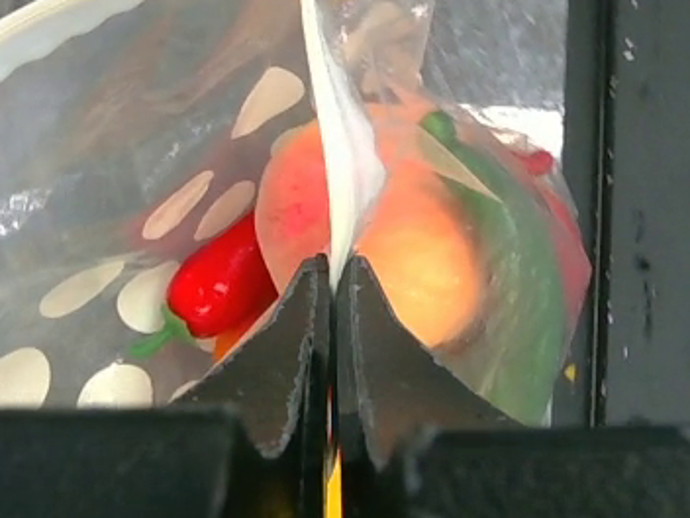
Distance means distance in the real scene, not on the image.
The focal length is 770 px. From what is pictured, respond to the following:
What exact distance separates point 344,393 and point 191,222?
175 mm

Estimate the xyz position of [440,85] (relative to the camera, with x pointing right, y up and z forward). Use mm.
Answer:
(44, 80, 349)

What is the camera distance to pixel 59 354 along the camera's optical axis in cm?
25.7

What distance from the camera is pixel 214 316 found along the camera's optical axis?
266 mm

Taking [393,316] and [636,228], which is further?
[636,228]

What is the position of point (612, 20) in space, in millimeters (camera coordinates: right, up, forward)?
(123, 110, 344)

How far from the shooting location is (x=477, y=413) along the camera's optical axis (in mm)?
83

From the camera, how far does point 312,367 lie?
0.098 meters

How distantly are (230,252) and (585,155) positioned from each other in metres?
0.173

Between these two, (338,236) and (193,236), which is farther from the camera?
(193,236)

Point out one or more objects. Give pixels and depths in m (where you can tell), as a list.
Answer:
- zipper (318, 77)
- red chili (224, 275): 0.263 m

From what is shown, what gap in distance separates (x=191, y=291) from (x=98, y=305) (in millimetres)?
31

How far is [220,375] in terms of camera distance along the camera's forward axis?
0.307 ft

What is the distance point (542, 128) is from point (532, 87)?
0.020 m

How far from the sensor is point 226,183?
0.798 feet

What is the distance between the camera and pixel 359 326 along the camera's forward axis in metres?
0.111

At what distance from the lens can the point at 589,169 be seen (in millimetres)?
343
